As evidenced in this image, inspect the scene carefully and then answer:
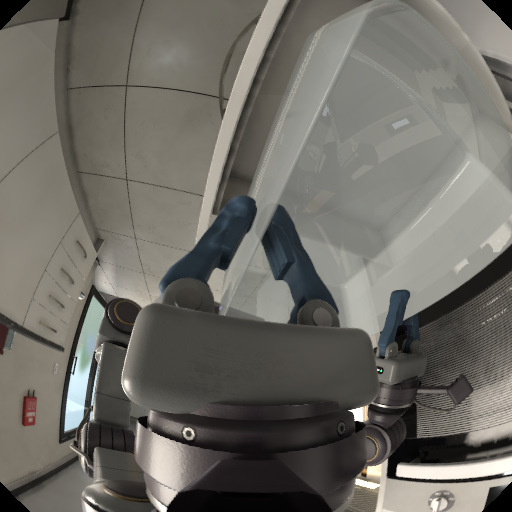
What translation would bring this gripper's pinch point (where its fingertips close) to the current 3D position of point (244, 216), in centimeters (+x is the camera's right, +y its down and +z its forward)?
(-0.6, 0.5, -1.9)

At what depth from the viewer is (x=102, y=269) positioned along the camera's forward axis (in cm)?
167.7

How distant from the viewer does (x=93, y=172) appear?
827 millimetres

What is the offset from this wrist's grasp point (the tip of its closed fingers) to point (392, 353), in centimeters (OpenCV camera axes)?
(14.2, 12.7, 4.4)

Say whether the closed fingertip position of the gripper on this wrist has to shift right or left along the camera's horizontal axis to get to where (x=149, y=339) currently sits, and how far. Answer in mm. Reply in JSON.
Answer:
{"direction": "left", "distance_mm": 24}

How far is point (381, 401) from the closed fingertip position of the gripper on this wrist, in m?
0.223

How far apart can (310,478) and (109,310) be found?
40.9cm

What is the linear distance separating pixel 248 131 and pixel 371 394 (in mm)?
452

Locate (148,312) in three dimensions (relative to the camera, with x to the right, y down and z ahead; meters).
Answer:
(-0.026, 0.014, 0.044)

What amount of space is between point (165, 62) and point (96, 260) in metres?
1.672

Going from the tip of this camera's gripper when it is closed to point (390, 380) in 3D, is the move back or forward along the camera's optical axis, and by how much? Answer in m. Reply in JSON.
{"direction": "forward", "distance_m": 0.025}

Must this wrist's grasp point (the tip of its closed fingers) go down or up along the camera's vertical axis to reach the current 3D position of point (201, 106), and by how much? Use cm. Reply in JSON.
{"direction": "up", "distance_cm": 55.4}

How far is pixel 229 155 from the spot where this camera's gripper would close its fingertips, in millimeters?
218

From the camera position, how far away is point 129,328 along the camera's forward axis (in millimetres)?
312

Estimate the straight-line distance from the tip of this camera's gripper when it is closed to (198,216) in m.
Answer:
1.065

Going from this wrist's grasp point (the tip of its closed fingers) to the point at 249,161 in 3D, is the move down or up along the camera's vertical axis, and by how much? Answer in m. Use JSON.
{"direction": "up", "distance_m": 0.191}

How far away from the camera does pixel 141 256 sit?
4.779ft

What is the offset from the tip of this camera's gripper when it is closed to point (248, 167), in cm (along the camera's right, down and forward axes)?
(-1.8, -18.2, 32.9)

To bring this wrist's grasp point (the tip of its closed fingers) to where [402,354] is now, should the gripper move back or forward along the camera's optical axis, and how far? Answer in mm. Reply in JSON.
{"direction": "forward", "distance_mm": 54}

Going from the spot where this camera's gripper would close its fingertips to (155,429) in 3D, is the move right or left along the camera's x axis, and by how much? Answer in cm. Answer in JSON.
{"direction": "left", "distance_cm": 2.3}
